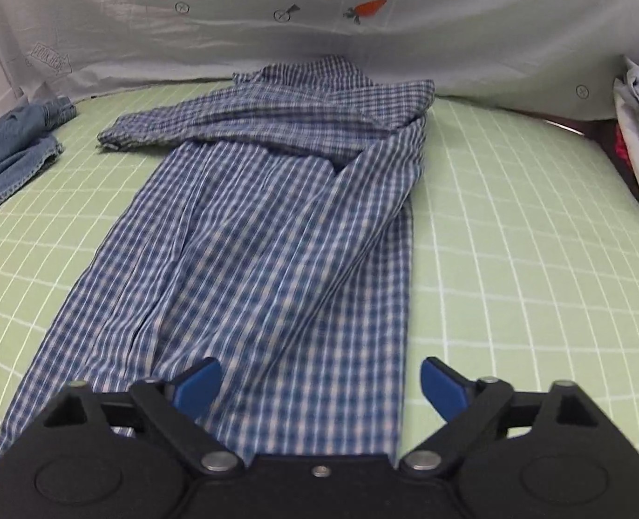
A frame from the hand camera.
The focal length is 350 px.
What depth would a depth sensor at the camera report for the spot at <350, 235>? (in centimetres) 25 cm.
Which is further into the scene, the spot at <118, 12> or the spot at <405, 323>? The spot at <118, 12>.
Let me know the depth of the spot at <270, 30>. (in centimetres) 50 cm.
